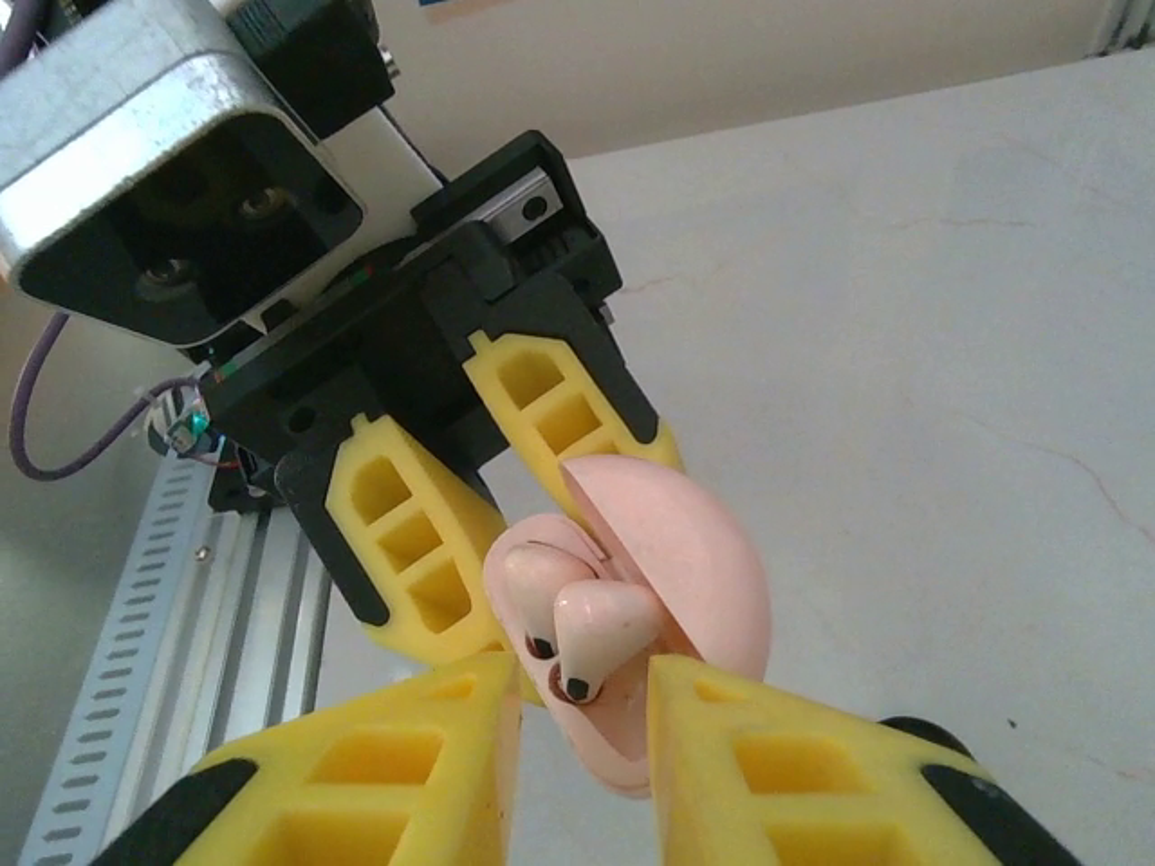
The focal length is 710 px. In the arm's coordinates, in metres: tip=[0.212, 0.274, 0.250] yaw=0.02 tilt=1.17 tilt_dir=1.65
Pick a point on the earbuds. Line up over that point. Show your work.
Earbuds: pixel (607, 634)
Where the gripper would land: (596, 721)
Offset right in the image ≈ 0.003 m
Offset up in the image ≈ 0.007 m
Image right, in the arm's axes = (cos(yaw), sin(yaw)) = (cos(0.02), sin(0.02)) = (1.000, 0.020)
Image up, in the arm's axes = (-sin(yaw), cos(yaw)) = (-0.020, 1.000)
Move = offset right × image right + offset up × image up = 0.003 × (1.000, 0.020) + 0.007 × (-0.020, 1.000) = (0.003, 0.007) m
Target = tip + move = (0.212, 0.274) + (0.003, 0.007) = (0.215, 0.281) m
Distance to move = √(0.003² + 0.007²) = 0.008 m
Already lined up (within 0.02 m)? 0.008 < 0.02, so yes
